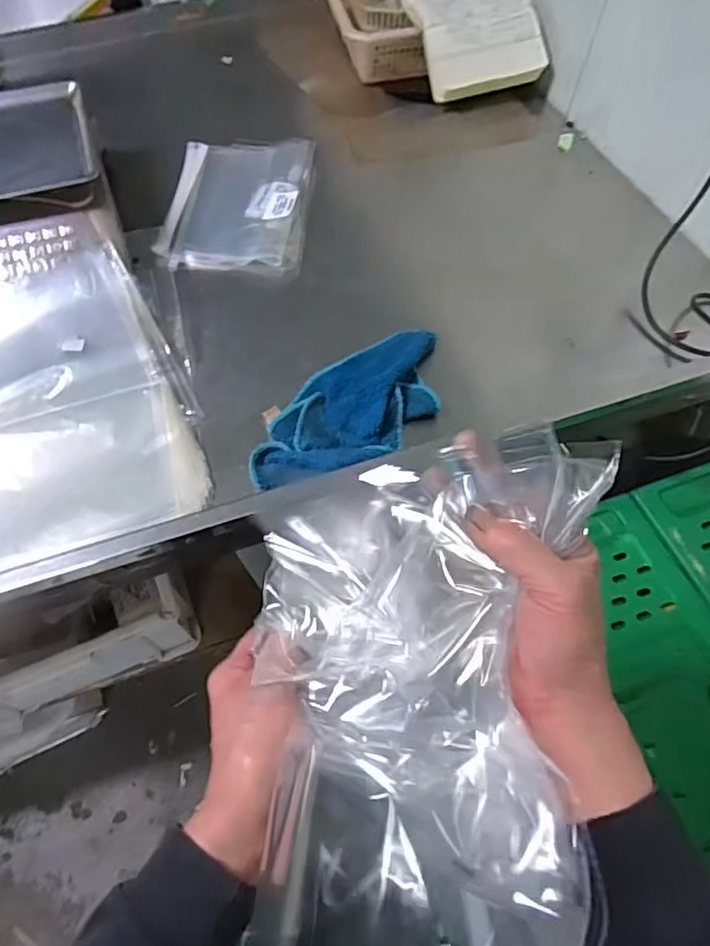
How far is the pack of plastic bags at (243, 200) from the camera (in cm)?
83.8
